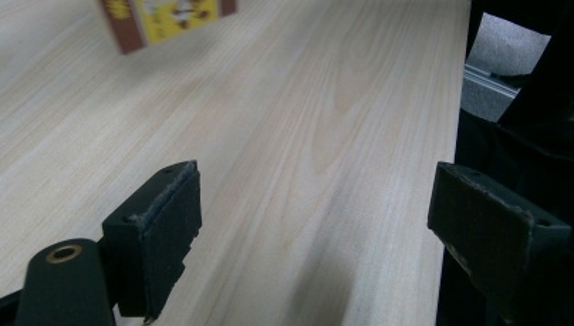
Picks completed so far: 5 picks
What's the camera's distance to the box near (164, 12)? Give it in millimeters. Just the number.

136

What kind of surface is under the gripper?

A light wood-grain tabletop.

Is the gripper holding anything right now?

No, its jaws are open with nothing between them.

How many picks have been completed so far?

So far, 5 picks have been completed.

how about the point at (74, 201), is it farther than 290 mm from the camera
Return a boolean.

False

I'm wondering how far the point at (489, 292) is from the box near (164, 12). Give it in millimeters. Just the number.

155

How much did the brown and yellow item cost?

Can't tell from the photo.

